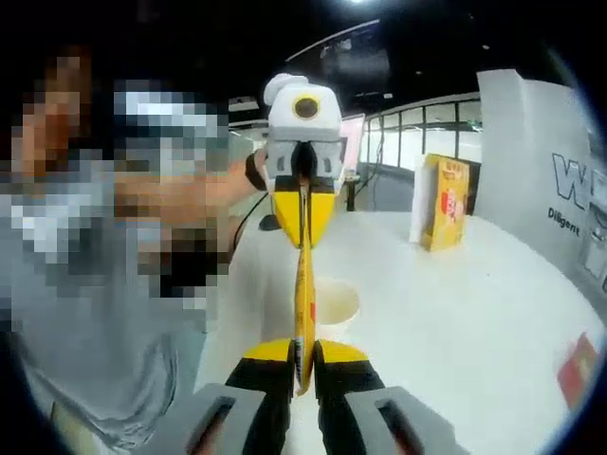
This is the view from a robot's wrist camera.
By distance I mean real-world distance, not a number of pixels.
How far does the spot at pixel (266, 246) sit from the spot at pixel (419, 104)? about 486.3 cm
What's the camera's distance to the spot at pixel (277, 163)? about 17.8 cm
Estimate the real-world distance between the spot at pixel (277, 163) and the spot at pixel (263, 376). about 17.1 cm
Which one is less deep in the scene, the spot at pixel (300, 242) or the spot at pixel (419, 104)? the spot at pixel (300, 242)
